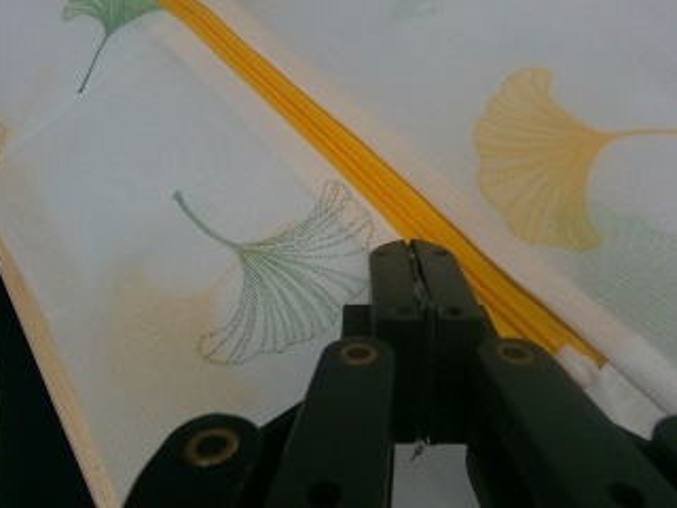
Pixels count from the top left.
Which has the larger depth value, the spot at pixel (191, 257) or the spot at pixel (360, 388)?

The spot at pixel (191, 257)

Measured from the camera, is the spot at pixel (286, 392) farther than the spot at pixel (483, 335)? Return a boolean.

True

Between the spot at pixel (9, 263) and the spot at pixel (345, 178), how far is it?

105 millimeters

